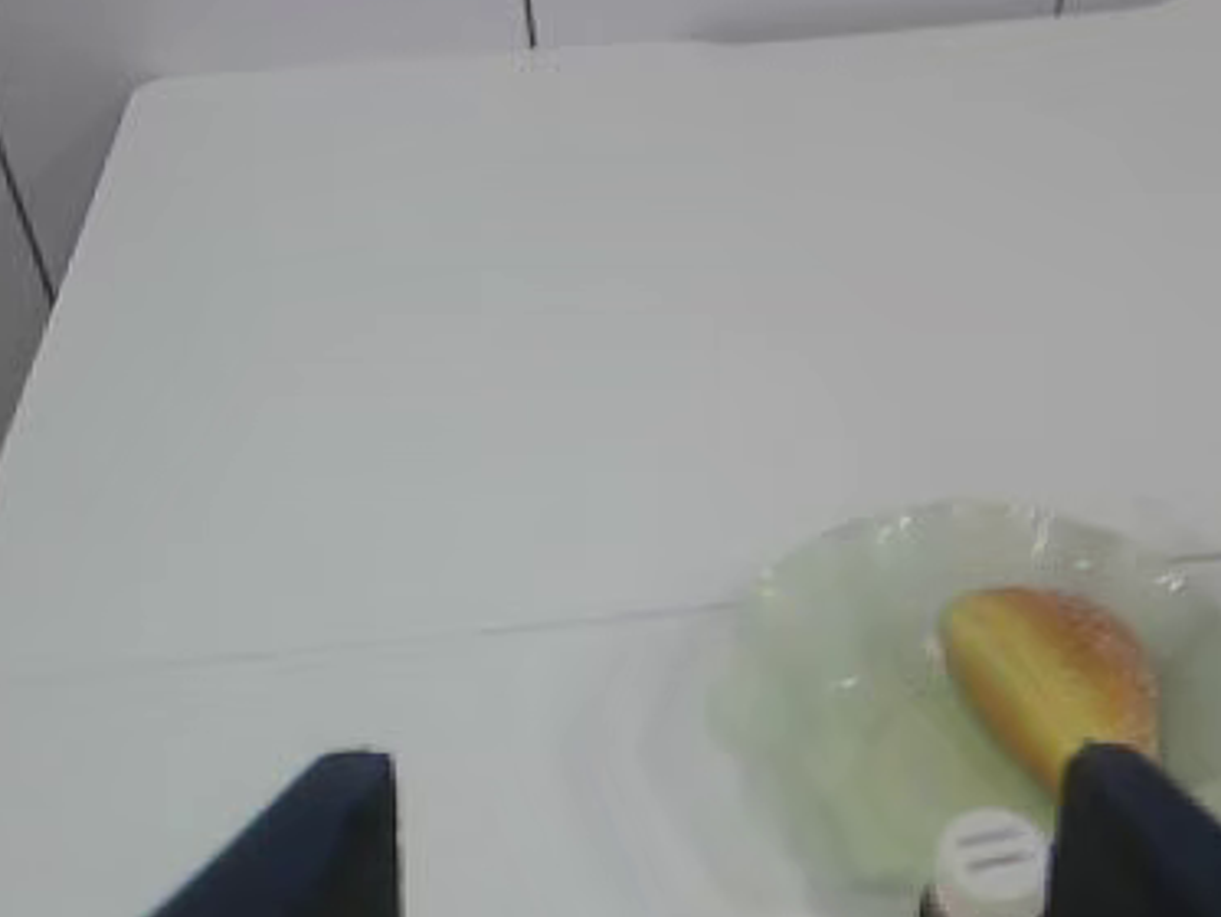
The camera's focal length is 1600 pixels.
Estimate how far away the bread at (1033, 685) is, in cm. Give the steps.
Actual span ~ 7.1 cm
Edge pixels: (973, 708), (1139, 647)
Span in the image = sqrt((1139 - 973)**2 + (708 - 647)**2) = 177 px
Depth = focal length * actual span / span in the image = 1600 * 7.1 / 177 = 64.2 cm
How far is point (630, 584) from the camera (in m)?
0.762
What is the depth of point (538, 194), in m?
1.038
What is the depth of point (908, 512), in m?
0.722
